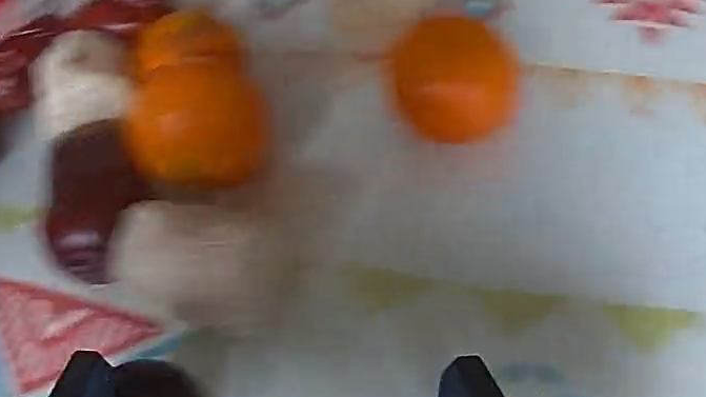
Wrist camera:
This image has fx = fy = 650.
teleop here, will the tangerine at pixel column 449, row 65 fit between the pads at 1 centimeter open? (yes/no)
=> No
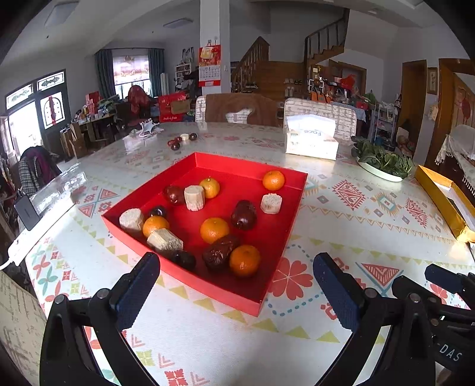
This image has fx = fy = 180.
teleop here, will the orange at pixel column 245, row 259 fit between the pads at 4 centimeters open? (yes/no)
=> Yes
